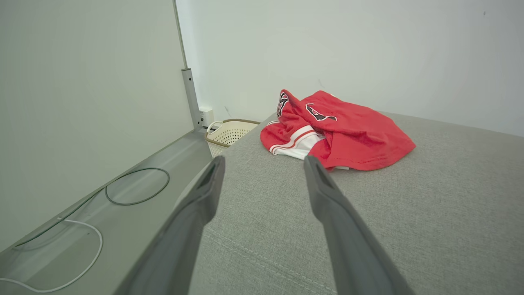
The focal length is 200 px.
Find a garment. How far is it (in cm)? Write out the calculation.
Pixel: (340, 131)
Opposite edges: (277, 117), (408, 153)
Apparent size = √((408 - 277)² + (153 - 117)²) = 136 px
Physical size ≈ 21.1 cm
Distance from the camera = focal length × physical size / apparent size = 200 × 21.1 / 136 = 31.0 cm
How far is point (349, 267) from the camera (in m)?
0.058
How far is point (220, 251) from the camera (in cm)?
21.7
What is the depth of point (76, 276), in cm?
46.9
